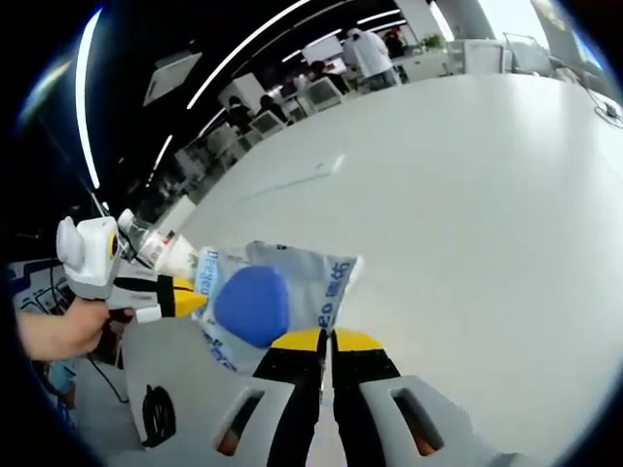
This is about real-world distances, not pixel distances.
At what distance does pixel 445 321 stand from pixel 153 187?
5.66 metres

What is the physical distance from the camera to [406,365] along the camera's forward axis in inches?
3.80

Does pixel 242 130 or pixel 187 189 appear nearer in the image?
pixel 242 130

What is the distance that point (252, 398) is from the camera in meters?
0.05

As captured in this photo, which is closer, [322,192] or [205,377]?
[205,377]

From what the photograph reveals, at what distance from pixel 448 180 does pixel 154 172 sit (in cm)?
572.6

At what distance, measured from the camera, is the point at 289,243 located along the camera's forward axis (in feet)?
0.77

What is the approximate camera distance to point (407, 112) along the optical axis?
1.122 ft

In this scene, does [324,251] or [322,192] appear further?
[322,192]

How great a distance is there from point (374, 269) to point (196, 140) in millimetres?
5656

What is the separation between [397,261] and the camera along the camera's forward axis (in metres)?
0.15

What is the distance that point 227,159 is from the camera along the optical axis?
4370 mm

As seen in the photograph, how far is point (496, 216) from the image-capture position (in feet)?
0.40

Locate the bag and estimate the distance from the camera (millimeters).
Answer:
(310, 287), 154 millimeters

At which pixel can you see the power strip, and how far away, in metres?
(292, 178), 0.367 metres

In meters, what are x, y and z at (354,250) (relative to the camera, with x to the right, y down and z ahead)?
(0.028, 0.011, 0.178)

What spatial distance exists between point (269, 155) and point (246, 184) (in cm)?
17.3

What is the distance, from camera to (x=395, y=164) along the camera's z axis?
234mm

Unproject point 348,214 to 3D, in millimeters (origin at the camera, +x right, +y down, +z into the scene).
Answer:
(27, -24, 215)
